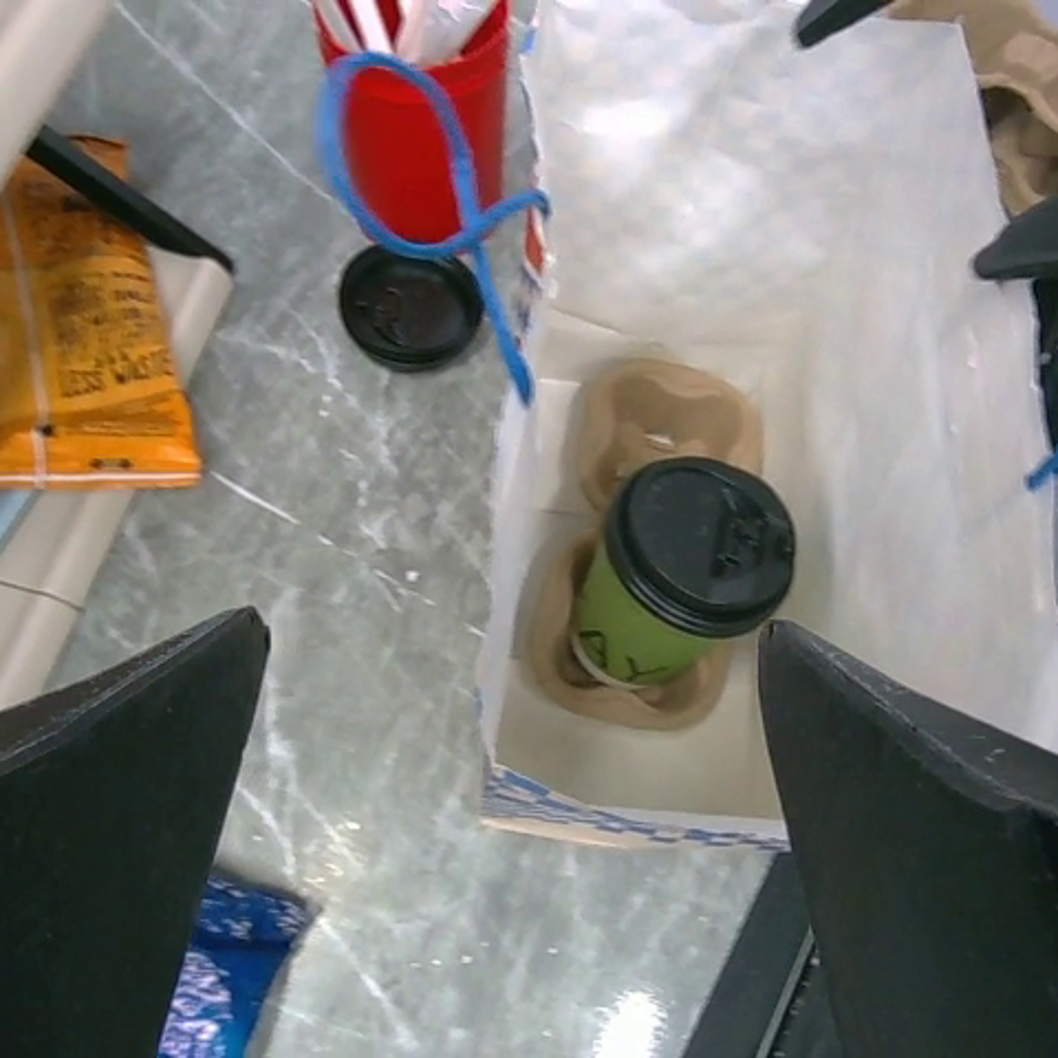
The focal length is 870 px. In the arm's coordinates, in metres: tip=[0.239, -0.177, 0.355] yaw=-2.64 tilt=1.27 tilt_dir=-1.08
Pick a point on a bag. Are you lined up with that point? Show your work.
Bag: pixel (772, 214)
Spot straight below the gripper: (496, 809)
Offset right in the picture ≈ 0.120 m
Offset up in the picture ≈ 0.256 m
Picture right, in the arm's axes = (cos(yaw), sin(yaw)) = (cos(-2.64), sin(-2.64)) = (-0.877, -0.481)
Picture up, in the arm's axes = (-sin(yaw), cos(yaw)) = (0.481, -0.877)
Move = offset right × picture right + offset up × picture up = 0.120 × (-0.877, -0.481) + 0.256 × (0.481, -0.877) = (0.018, -0.282) m
Goal = tip + move = (0.239, -0.177) + (0.018, -0.282) = (0.257, -0.459) m
Length of the move = √(0.018² + (-0.282)²) = 0.283 m
Lined up (within 0.02 m)? 0.283 ≥ 0.02, so no
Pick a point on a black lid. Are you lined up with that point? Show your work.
Black lid: pixel (408, 309)
Spot straight below the gripper: (496, 809)
Offset right in the picture ≈ -0.068 m
Offset up in the picture ≈ 0.303 m
Picture right, in the arm's axes = (cos(yaw), sin(yaw)) = (cos(-2.64), sin(-2.64)) = (-0.877, -0.481)
Picture up, in the arm's axes = (-sin(yaw), cos(yaw)) = (0.481, -0.877)
Move = offset right × picture right + offset up × picture up = -0.068 × (-0.877, -0.481) + 0.303 × (0.481, -0.877) = (0.205, -0.233) m
Goal = tip + move = (0.239, -0.177) + (0.205, -0.233) = (0.444, -0.410) m
Length of the move = √(0.205² + (-0.233)²) = 0.310 m
Lined up (within 0.02 m)? 0.310 ≥ 0.02, so no
